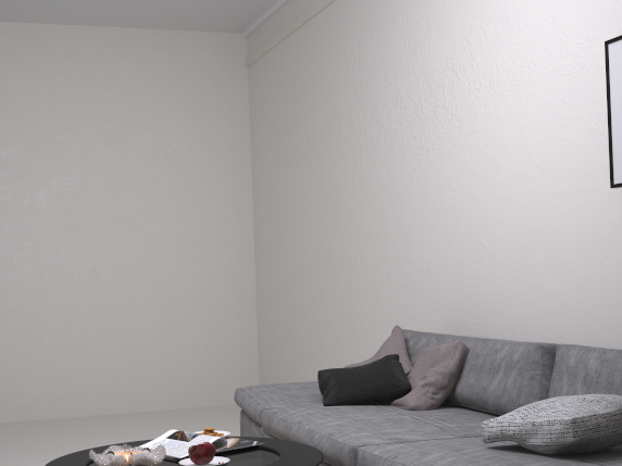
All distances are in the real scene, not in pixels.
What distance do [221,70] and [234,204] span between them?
117 centimetres

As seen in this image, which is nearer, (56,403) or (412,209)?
(412,209)

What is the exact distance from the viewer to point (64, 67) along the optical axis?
7.86 metres

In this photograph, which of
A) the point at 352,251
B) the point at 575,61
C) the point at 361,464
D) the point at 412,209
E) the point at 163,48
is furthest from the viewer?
the point at 163,48

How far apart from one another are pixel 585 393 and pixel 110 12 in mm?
5379

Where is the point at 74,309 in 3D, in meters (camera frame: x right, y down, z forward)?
(-1.93, 0.62, 7.77)

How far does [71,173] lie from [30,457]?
2719 millimetres

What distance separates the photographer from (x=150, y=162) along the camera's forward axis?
8.07 metres

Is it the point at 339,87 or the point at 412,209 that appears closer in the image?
the point at 412,209

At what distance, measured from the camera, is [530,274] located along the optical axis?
445 centimetres

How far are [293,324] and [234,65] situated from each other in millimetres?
2405

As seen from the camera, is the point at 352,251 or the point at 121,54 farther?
the point at 121,54

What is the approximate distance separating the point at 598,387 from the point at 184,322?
16.8 feet

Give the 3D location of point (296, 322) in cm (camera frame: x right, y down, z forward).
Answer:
(-11, 69, 739)

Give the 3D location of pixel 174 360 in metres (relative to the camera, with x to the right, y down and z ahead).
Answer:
(-1.15, 1.07, 8.04)

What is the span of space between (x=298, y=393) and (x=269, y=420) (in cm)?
40

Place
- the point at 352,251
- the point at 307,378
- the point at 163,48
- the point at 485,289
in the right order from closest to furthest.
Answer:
the point at 485,289, the point at 352,251, the point at 307,378, the point at 163,48

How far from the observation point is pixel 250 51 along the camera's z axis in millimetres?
8339

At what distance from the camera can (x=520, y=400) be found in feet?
12.6

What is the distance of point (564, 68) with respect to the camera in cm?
419

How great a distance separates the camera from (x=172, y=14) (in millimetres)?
7750

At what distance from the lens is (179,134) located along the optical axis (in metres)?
8.17

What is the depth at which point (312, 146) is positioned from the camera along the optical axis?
700 cm
